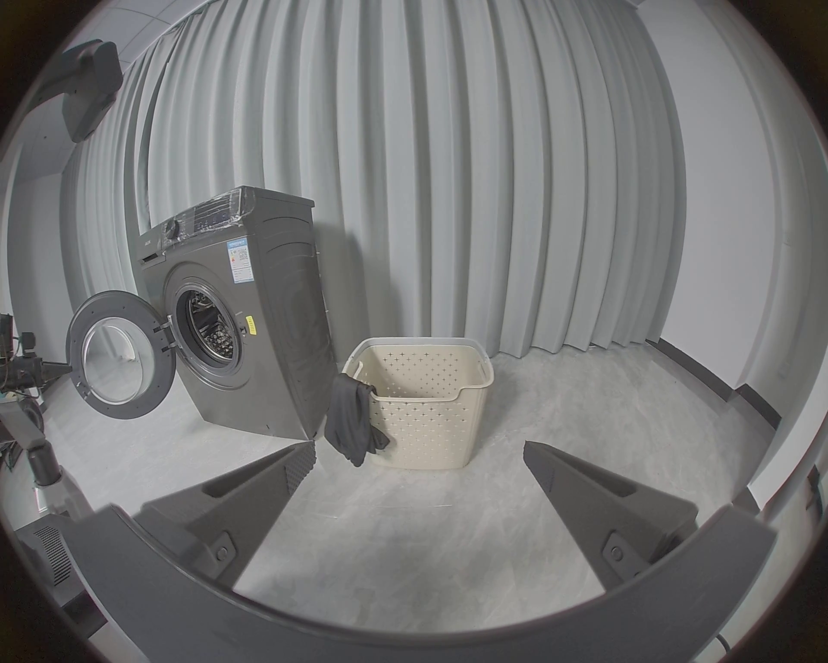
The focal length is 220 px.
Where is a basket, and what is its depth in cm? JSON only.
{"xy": [427, 400], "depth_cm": 51.9}
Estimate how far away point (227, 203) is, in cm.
40.1
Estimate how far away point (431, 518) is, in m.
0.500
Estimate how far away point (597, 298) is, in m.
1.058
